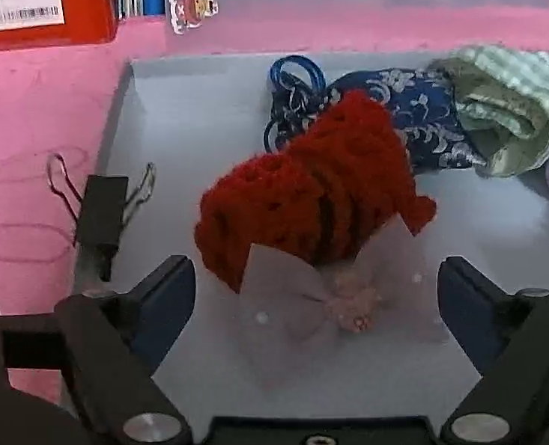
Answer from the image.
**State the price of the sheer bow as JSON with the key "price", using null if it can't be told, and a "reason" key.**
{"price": null, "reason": "The price can't be told from the photo."}

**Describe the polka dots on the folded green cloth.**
It's checked, not polka-dotted.

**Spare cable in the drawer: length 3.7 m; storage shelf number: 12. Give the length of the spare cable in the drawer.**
3.7 m

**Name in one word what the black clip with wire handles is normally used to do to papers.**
Fasten

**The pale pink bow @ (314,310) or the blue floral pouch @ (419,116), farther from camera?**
The farther one is the blue floral pouch.

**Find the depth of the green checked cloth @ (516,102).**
Approximately 222 millimeters.

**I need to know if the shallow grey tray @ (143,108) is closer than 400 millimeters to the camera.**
yes

